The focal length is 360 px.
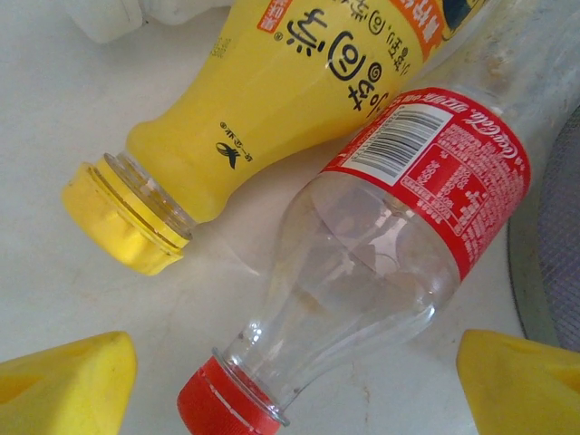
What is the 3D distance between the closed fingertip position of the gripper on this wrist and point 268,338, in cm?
1.5

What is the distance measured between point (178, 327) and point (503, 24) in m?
0.172

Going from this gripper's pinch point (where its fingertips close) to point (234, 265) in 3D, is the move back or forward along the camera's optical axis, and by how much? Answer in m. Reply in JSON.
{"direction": "forward", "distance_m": 0.053}

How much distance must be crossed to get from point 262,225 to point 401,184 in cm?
6.8

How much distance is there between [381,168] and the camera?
10.6 centimetres

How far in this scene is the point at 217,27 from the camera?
6.64 inches

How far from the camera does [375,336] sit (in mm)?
111

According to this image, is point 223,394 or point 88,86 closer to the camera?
point 223,394

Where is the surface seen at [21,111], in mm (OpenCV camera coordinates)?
(-110, -43, 144)

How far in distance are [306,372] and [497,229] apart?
0.077 metres

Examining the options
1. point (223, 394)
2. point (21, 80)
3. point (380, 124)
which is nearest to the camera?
point (223, 394)

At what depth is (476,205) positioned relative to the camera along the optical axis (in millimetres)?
104

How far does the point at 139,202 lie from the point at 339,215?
6.0 cm

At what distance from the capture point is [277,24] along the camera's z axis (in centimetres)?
10.8

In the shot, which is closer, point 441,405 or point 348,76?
point 348,76

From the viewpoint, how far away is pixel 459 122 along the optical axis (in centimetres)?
11.0

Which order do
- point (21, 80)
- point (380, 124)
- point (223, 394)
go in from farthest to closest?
1. point (21, 80)
2. point (380, 124)
3. point (223, 394)

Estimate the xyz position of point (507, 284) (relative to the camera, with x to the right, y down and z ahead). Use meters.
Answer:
(0.103, 0.032, 0.168)

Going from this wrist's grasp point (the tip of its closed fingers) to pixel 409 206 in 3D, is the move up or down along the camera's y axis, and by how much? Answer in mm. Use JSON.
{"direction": "up", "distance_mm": 38}

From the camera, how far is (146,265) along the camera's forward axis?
113mm

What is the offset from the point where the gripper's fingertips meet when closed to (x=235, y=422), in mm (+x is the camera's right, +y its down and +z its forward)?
(-16, 20, 1)

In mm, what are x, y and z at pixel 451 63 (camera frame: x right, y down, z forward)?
(60, -57, 131)

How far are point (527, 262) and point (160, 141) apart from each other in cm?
16.4

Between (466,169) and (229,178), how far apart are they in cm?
7.3

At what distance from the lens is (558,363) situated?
71mm

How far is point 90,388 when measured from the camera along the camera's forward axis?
2.97 inches

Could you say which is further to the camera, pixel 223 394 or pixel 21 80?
pixel 21 80
